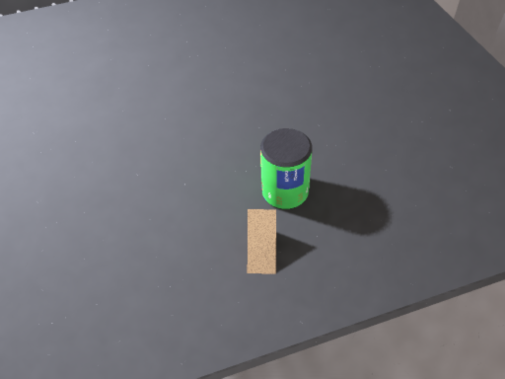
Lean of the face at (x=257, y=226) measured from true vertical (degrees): 50
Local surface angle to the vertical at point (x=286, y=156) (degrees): 90
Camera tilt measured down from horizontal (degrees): 53
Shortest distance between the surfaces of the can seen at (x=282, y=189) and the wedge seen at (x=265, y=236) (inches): 1.6
